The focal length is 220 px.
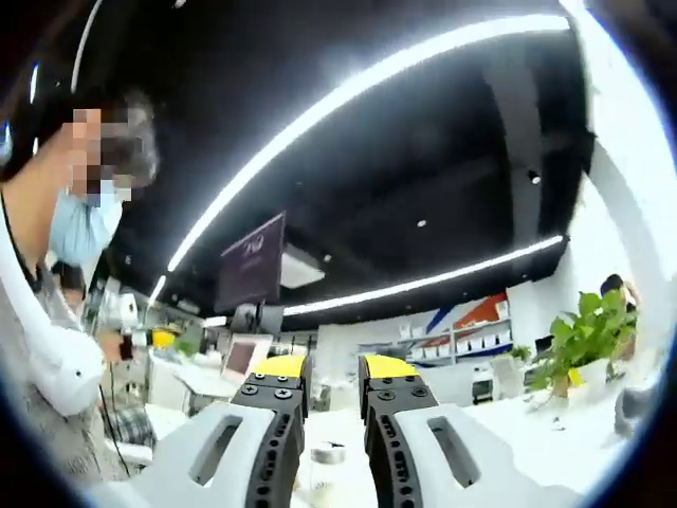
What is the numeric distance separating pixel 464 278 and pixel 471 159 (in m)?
3.077

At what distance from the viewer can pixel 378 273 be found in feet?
14.213

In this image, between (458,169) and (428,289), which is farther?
(428,289)

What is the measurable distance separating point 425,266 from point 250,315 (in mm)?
3263

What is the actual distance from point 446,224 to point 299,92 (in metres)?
2.649

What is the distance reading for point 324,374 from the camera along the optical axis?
542.7 cm

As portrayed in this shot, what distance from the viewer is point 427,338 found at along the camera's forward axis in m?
4.876

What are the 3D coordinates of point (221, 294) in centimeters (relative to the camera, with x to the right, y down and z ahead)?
(-61.3, 22.5, 107.5)

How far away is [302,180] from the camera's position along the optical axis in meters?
2.576

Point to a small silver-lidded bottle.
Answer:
[328,455]

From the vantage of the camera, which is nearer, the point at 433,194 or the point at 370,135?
the point at 370,135

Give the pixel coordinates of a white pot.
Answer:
(595, 375)

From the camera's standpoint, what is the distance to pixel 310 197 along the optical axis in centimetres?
280.8

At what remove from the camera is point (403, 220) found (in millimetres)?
3058

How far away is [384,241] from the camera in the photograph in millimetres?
3507

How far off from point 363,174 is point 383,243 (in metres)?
1.415

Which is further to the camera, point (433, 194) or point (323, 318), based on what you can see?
point (323, 318)

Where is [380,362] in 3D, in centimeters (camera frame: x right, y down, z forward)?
(2.0, 4.8, 8.8)

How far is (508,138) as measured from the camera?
5.395 feet
